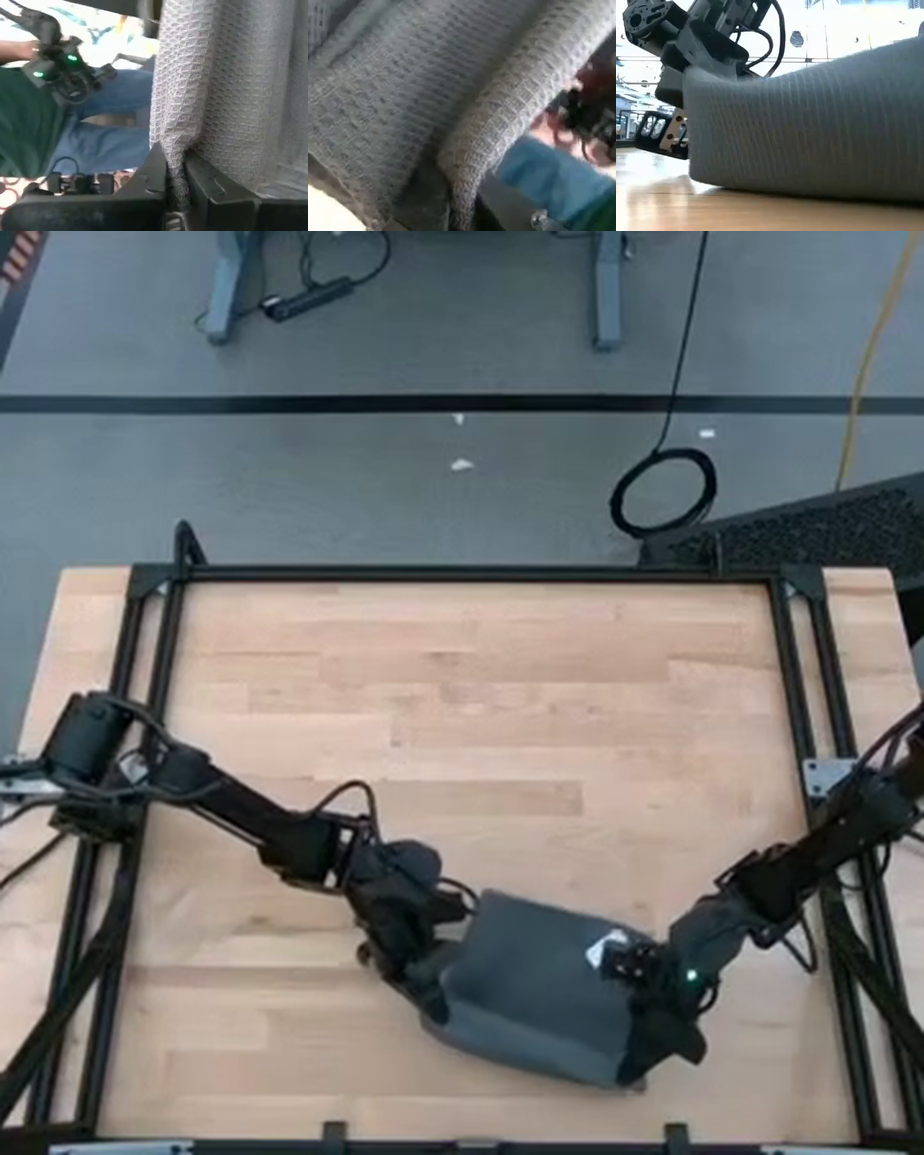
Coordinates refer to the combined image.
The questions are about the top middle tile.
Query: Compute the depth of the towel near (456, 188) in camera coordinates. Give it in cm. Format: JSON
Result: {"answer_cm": 9.1}
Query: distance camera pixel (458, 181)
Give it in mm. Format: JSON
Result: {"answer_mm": 93}
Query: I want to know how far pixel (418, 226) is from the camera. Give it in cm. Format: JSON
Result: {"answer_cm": 6.9}
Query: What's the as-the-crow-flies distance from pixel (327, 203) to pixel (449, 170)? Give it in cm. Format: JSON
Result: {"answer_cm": 10.4}
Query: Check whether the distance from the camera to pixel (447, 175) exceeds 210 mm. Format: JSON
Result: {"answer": false}
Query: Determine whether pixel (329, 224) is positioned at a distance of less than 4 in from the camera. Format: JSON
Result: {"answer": false}
